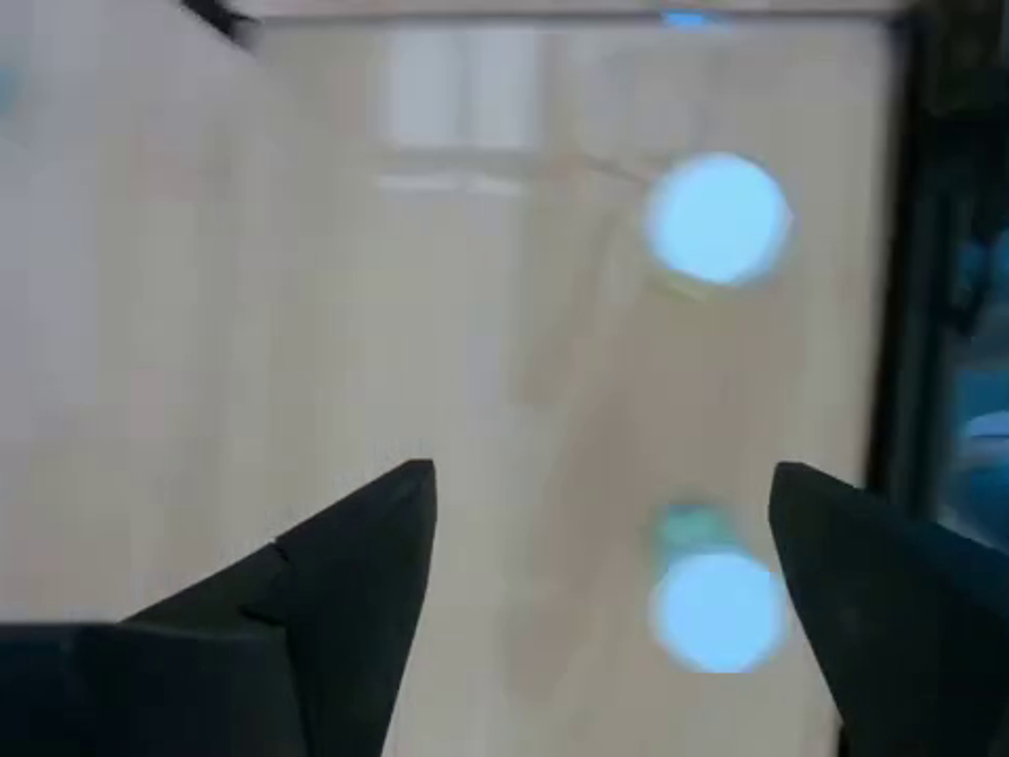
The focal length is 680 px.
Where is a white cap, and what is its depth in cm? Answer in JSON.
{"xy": [717, 600], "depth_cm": 14.3}
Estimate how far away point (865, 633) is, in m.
0.08
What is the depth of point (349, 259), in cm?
21.6
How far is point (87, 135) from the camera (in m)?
0.28
